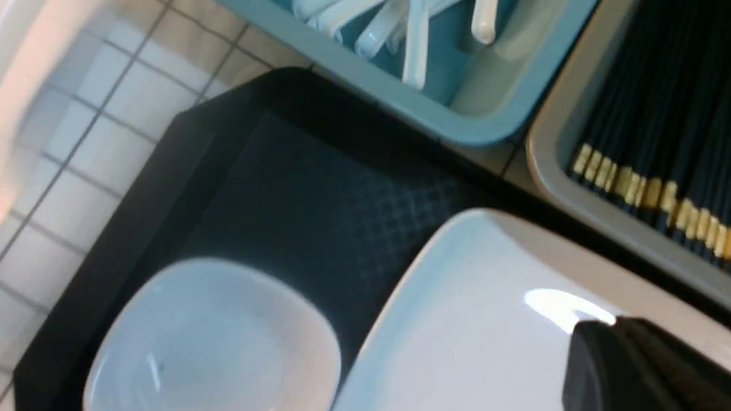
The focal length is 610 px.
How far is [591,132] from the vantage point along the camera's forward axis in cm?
39.0

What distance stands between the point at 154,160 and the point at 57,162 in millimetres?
62

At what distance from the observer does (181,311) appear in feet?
1.166

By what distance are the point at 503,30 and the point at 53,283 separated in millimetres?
305

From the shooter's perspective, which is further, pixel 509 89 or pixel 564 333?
pixel 564 333

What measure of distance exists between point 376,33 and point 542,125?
0.383 feet

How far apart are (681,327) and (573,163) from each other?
12.6 centimetres

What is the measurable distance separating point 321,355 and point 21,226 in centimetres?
19.0

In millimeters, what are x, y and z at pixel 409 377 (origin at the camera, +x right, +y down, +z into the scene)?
(27, 106, 370)

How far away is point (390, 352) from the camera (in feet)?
1.207

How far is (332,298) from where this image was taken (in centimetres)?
37.1

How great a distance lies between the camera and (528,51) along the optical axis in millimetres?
311

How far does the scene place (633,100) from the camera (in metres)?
0.400

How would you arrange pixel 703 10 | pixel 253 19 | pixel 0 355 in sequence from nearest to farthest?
pixel 253 19
pixel 0 355
pixel 703 10

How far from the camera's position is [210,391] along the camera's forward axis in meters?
0.359

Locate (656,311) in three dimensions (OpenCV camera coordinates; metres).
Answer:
(0.186, 0.068, 0.381)

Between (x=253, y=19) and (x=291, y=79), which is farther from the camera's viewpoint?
(x=291, y=79)

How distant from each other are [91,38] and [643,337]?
34.4 cm

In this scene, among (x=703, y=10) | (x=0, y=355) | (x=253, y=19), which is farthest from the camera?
(x=703, y=10)

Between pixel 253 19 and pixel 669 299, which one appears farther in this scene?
pixel 669 299

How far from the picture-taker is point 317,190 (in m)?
0.376

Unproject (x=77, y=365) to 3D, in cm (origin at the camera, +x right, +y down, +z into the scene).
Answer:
(-15.7, 8.7, 34.0)

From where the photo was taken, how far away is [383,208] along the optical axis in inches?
14.90
